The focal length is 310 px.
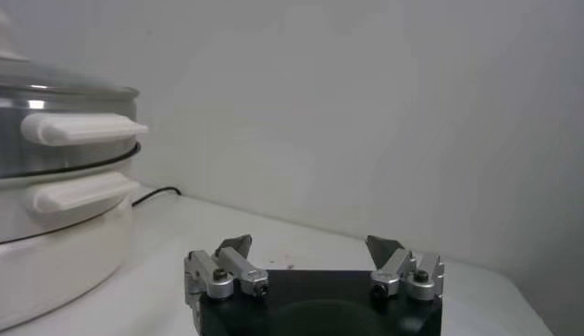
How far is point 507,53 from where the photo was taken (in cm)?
45.7

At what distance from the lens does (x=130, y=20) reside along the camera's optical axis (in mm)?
640

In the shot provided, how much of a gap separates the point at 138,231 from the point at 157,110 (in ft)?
0.94

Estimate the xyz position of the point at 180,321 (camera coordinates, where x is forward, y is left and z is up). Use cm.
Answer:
(30.2, 11.0, -15.2)

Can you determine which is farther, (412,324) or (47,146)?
(47,146)

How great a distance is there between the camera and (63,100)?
258 millimetres

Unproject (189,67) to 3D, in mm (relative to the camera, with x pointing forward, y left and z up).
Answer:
(619, 206, 202)

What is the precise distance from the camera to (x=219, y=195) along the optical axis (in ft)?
2.14

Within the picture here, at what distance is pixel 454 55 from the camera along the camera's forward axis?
0.48 m

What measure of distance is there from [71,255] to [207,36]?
1.492 feet

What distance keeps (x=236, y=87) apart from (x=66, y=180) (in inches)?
14.86

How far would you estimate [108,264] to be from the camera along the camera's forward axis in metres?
0.35

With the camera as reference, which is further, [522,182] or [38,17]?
[38,17]

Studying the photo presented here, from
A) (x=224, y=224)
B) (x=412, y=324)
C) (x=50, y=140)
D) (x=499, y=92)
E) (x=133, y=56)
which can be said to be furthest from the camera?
(x=133, y=56)

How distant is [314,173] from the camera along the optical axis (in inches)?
23.01

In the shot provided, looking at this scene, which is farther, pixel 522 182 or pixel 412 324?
pixel 522 182

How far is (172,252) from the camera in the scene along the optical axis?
436 mm

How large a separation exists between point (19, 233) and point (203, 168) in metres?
0.40

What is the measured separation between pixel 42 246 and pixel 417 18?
0.56 metres

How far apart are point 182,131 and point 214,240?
27.1cm

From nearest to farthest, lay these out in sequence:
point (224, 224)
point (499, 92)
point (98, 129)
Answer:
1. point (98, 129)
2. point (499, 92)
3. point (224, 224)

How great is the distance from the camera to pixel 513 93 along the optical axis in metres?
0.47

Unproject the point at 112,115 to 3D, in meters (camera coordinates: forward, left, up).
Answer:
(0.301, 0.175, 0.051)
